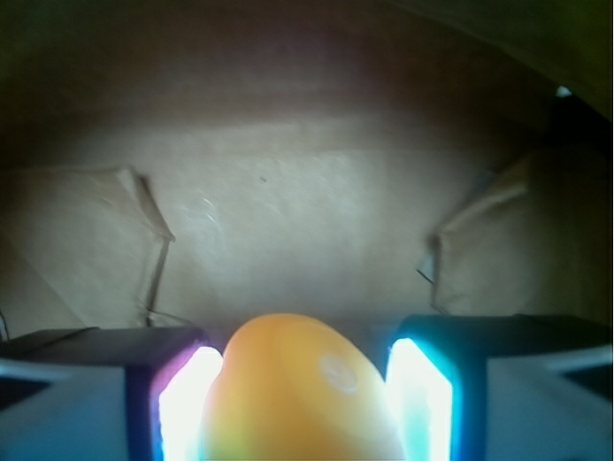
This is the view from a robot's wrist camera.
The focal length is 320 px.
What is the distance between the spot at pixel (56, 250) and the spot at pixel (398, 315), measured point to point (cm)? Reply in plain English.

The spot at pixel (398, 315) lies at a distance from the spot at pixel (56, 250) of about 13.1 cm.

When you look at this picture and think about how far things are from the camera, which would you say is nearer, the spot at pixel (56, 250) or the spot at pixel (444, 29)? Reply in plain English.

The nearer to the camera, of the spot at pixel (56, 250) and the spot at pixel (444, 29), is the spot at pixel (444, 29).

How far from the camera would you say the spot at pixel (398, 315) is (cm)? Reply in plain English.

In camera coordinates, the spot at pixel (398, 315) has a depth of 11.4 cm.

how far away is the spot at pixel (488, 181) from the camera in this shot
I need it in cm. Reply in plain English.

The image puts the spot at pixel (488, 181) at a depth of 11.2 cm.

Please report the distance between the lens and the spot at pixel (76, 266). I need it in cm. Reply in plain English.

The distance between the lens and the spot at pixel (76, 266) is 11.5 cm.

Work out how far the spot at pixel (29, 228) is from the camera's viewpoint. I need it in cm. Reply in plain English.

Seen from the camera, the spot at pixel (29, 228) lies at a depth of 11.6 cm.

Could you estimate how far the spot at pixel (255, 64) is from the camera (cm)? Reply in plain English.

The camera sees the spot at pixel (255, 64) at a depth of 10.5 cm.

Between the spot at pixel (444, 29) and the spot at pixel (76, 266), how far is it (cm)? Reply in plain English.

A string stretched from the spot at pixel (76, 266) to the spot at pixel (444, 29) would measure 14.9 cm.

